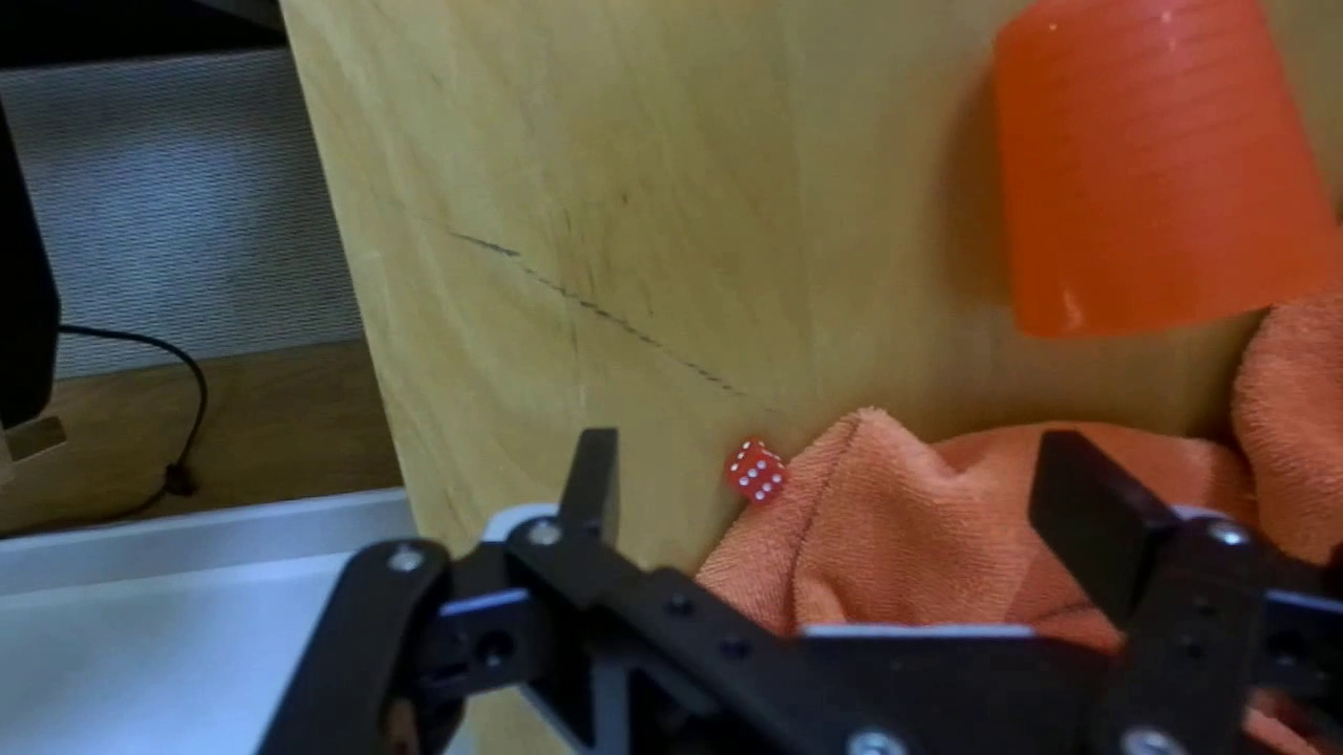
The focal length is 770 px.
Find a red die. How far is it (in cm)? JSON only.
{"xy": [758, 475], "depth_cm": 25.3}
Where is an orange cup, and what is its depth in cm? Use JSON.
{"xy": [1172, 232], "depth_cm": 18.6}
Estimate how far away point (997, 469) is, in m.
0.23
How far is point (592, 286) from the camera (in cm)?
24.8
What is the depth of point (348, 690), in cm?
8.4
